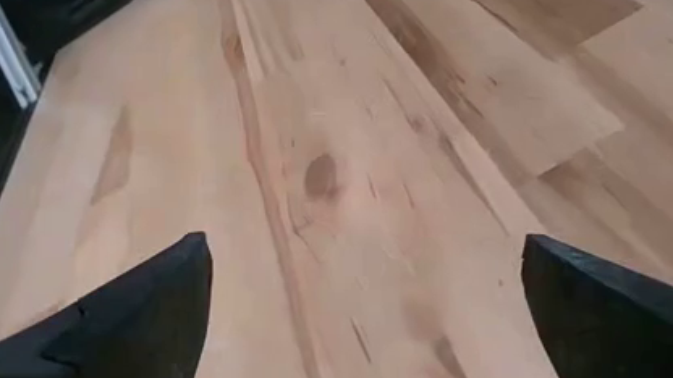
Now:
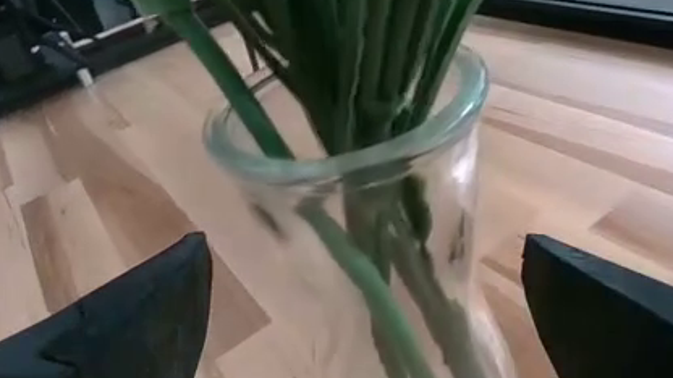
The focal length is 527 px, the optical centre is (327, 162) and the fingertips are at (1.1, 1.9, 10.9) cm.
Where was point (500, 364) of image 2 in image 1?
out of view
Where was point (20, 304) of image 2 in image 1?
[360, 27]
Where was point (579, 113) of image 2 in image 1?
out of view
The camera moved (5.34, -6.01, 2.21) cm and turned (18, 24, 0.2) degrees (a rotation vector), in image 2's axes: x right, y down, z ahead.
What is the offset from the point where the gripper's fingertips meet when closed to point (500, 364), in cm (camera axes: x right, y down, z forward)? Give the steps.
Match in image 1: out of view, so can't triangulate
Depth by eye ≈ 19.4 cm
Right of the camera = (x − centre x) × depth ÷ focal length = (500 − 327) × 19.4 ÷ 527 = 6.4 cm
Down from the camera = (y − centre y) × depth ÷ focal length = (364 − 162) × 19.4 ÷ 527 = 7.4 cm
Offset = (right, down, depth) − fingertips = (6.4, 7.4, 19.4) − (1.1, 1.9, 10.9) = (5.3, 5.5, 8.5) cm
Is that point where the fingertips would close? no
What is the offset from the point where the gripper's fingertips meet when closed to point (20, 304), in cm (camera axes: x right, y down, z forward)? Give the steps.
Match in image 1: (360, 27)
Lens distortion: small
With the camera's turn undone = (360, 27) rotated by (-18, -24, -0.2) degrees = (131, 195)
Disparity in x = 131 − 20 = 111 px
Pixels from centre = 131 − 327 = -196 px
Depth = (focal length × move right − pixels from centre × move ahead) ÷ disparity = (527 × 5.34 − (-196) × 2.21) ÷ 111 = (2814.18 − (-433.16)) ÷ 111 = 3247.34 ÷ 111 = 29.3 cm
Right of the camera ≈ -17.3 cm
Down from the camera ≈ 8.0 cm
Offset = (right, down, depth) − fingertips = (-17.3, 8.0, 29.3) − (1.1, 1.9, 10.9) = (-18.4, 6.1, 18.4) cm
Is that point where the fingertips would close? no
